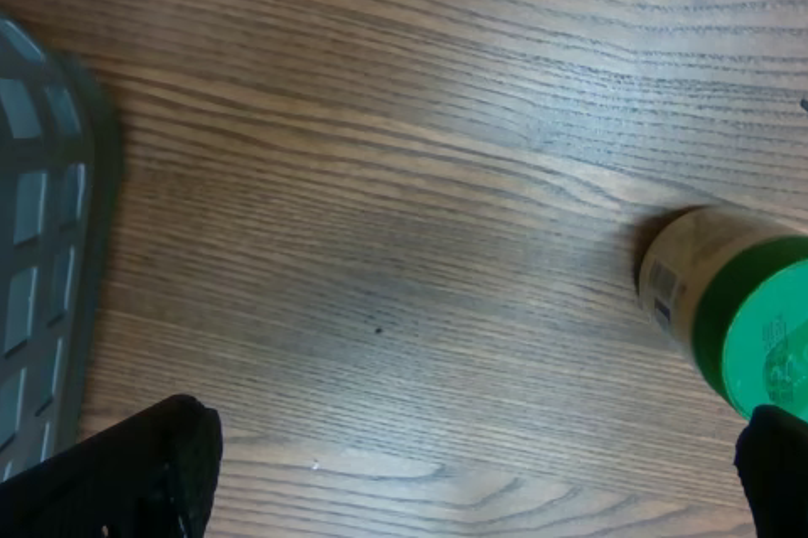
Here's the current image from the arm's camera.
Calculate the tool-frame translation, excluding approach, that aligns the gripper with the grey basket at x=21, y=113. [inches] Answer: left by 5.2 in and up by 1.4 in
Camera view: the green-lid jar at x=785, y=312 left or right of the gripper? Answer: right
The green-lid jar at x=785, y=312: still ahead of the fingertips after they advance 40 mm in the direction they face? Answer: yes
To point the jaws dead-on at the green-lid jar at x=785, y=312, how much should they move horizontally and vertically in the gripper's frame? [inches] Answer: right by 4.0 in and down by 1.1 in
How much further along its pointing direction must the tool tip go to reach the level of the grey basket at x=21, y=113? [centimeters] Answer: around 8.6 cm
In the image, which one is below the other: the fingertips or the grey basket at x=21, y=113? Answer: the fingertips
